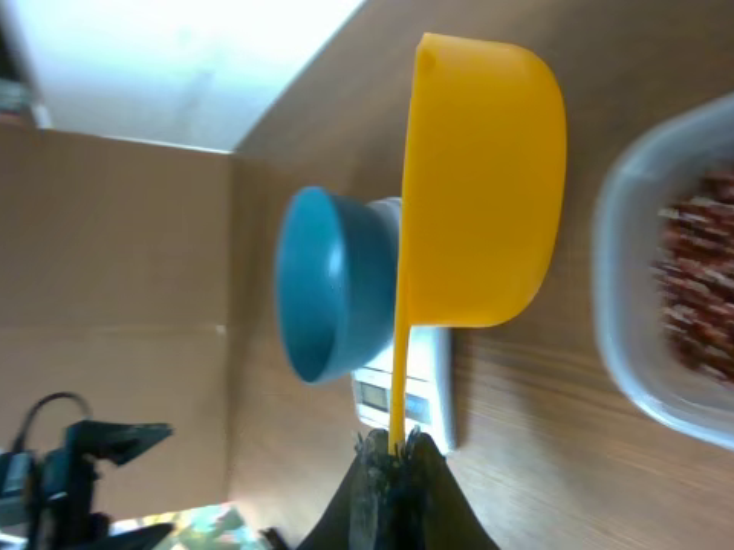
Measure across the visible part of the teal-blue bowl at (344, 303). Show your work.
Real size ≈ 14.1 cm
Edge pixels: (335, 196), (335, 378)
Size in the image = 378 - 196 = 182 px
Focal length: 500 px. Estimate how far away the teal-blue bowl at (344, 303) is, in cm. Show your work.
Distance = focal length · real size / size in the image = 500 · 14.1 / 182 = 38.7 cm
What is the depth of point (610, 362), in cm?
20.2
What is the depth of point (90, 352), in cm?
103.5
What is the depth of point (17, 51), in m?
0.738
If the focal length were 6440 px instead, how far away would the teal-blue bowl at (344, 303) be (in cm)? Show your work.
Distance = focal length · real size / size in the image = 6440 · 14.1 / 182 = 498.9 cm
